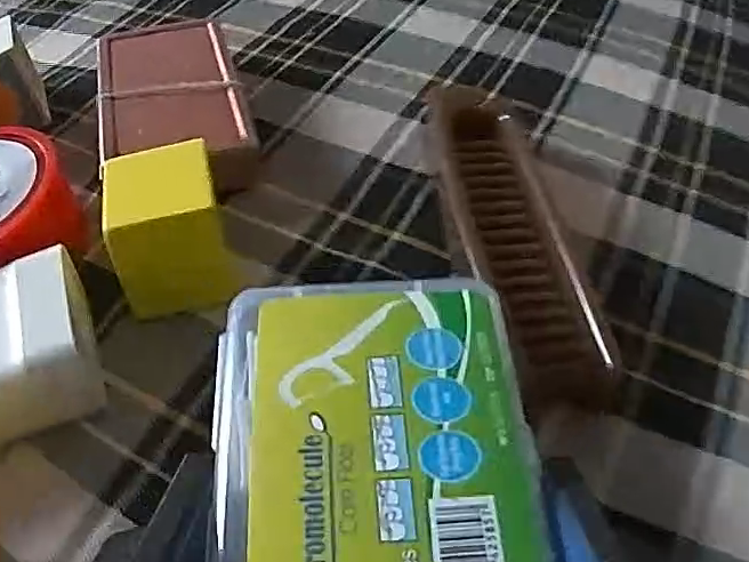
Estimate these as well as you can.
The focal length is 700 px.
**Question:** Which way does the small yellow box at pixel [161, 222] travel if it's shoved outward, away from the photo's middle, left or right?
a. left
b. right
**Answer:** a

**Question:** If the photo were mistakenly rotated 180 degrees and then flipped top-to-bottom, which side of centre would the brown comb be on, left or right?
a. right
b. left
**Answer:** b

